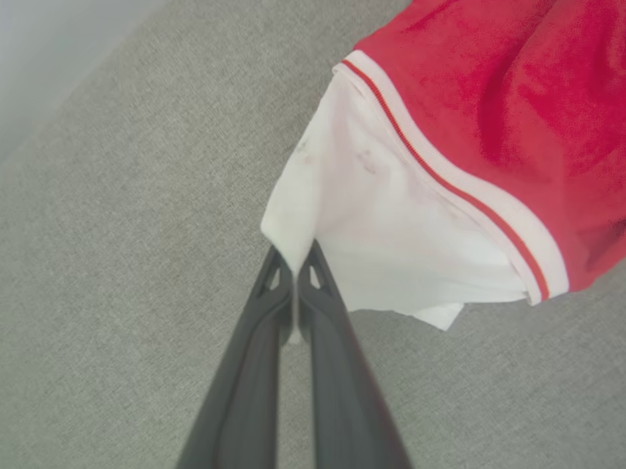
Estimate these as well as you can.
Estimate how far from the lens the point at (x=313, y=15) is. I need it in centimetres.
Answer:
Roughly 18.9 centimetres.
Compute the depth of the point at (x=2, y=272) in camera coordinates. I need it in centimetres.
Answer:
Depth: 22.8 centimetres.
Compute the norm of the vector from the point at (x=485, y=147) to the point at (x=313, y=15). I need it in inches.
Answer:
Somewhere around 5.0 inches.
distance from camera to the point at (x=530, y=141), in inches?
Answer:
It's 5.9 inches away.
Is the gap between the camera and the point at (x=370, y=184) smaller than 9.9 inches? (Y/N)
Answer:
Y.
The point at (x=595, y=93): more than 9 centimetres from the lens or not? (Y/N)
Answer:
Y.
